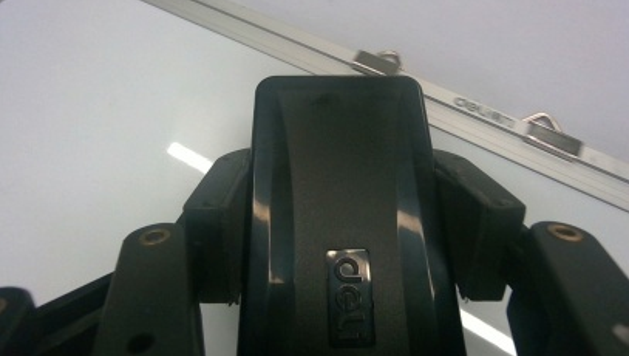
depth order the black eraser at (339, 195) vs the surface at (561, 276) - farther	the black eraser at (339, 195)
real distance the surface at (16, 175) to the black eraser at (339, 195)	0.120 meters
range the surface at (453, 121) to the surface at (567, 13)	0.099 meters
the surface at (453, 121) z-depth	0.124 meters
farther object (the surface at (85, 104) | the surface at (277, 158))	the surface at (85, 104)
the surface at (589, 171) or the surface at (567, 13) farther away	the surface at (567, 13)
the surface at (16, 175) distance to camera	0.120 meters
